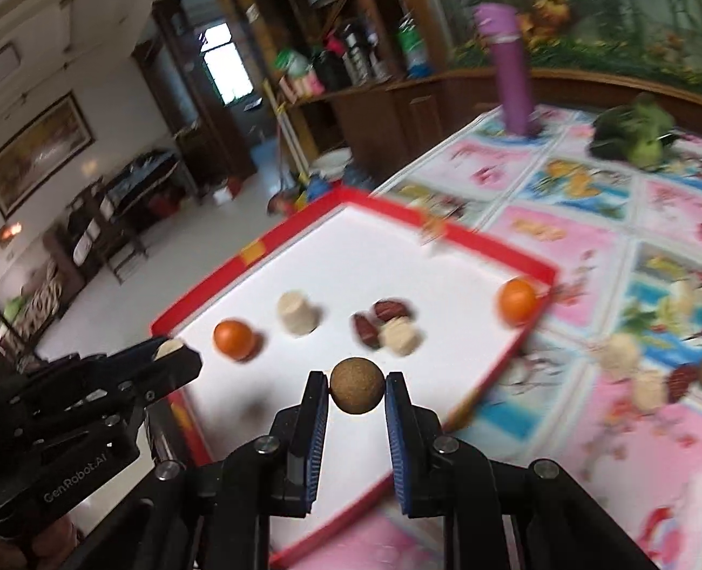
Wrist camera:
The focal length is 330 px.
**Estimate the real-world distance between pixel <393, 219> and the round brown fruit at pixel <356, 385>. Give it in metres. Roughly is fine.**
~0.2 meters

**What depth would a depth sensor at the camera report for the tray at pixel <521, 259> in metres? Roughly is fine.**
~0.2 meters

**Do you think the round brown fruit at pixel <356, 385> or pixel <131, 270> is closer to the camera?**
the round brown fruit at pixel <356, 385>

